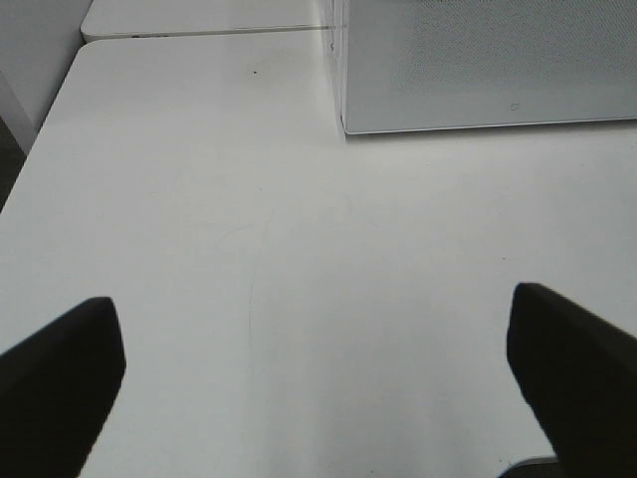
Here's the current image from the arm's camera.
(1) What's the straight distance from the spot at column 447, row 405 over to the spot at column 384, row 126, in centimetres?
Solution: ~28.8 cm
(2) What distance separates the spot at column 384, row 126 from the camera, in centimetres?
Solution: ~52.4 cm
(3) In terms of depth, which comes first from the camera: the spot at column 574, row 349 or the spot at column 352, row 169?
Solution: The spot at column 574, row 349
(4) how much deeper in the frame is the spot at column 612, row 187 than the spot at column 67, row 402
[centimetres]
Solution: ~38.6 cm
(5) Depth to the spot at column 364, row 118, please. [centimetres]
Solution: ~51.1 cm
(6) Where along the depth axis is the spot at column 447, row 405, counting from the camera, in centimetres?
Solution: ~35.0 cm
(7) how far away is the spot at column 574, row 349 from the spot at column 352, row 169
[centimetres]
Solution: ~42.3 cm
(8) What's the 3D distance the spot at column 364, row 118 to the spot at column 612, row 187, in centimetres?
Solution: ~25.1 cm
